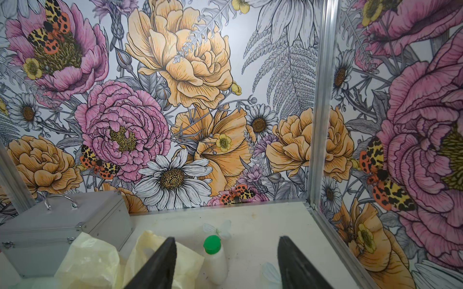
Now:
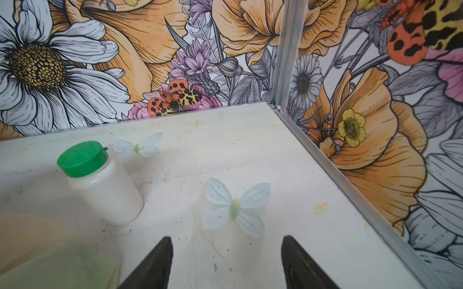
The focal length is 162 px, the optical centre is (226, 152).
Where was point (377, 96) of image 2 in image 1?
[375, 221]
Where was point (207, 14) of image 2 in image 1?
[263, 153]
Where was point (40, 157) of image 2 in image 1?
[163, 230]
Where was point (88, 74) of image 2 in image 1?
[193, 181]
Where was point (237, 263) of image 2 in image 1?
out of view
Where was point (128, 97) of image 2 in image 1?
[210, 193]
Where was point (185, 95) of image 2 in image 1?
[244, 193]
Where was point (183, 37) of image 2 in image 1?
[248, 164]
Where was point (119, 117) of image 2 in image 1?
[201, 204]
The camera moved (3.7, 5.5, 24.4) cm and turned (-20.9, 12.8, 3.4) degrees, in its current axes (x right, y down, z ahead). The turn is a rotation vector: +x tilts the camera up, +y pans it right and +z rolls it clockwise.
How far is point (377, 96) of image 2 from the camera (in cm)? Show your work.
Match in image 1: (375, 221)
Lens distortion: small, but non-square pixels can throw off triangulation
Estimated depth ≈ 24.9 cm
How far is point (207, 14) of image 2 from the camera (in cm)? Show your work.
Match in image 1: (263, 153)
Lens distortion: small, but non-square pixels can throw off triangulation
Estimated depth ≈ 35.6 cm
